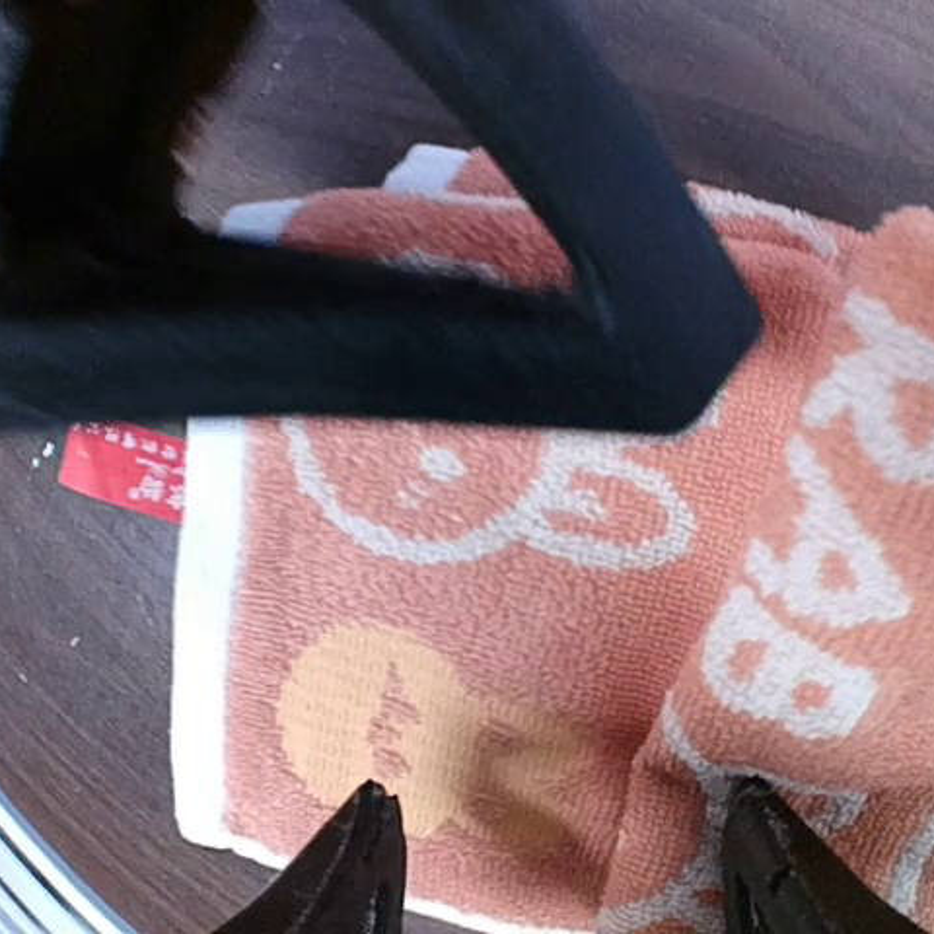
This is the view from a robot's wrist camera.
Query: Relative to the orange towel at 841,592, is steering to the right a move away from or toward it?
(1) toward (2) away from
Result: 1
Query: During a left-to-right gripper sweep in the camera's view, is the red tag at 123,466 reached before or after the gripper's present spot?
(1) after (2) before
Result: 2
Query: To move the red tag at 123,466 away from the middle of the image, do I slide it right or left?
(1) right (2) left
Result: 2
